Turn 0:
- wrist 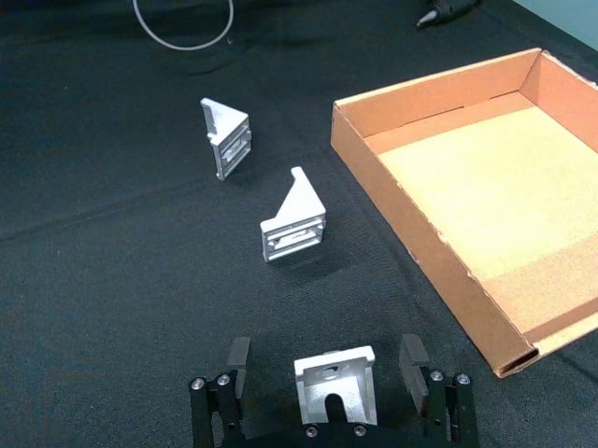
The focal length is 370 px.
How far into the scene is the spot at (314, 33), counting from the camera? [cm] 40.2
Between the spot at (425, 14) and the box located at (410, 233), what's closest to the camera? box located at (410, 233)
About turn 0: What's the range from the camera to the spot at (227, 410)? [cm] 12.4
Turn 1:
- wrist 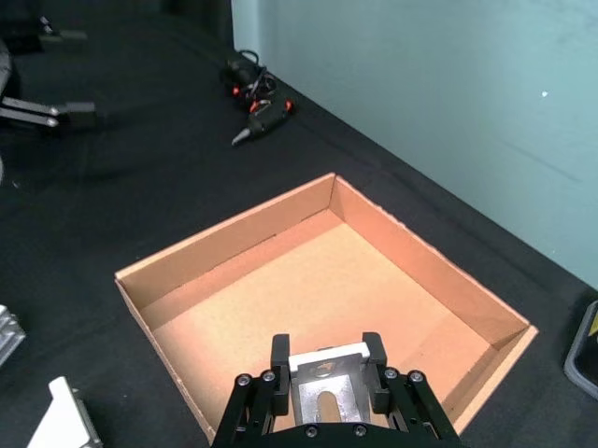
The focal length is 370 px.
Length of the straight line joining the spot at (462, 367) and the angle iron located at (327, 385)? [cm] 15.5
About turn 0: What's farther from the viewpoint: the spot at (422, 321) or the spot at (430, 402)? spot at (422, 321)
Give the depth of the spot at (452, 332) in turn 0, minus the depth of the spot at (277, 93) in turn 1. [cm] -25.2
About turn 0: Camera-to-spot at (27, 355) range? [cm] 20.0
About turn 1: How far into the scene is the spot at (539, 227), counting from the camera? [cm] 61.6
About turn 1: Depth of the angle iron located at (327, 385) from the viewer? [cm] 15.5
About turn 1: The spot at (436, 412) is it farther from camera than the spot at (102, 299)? No
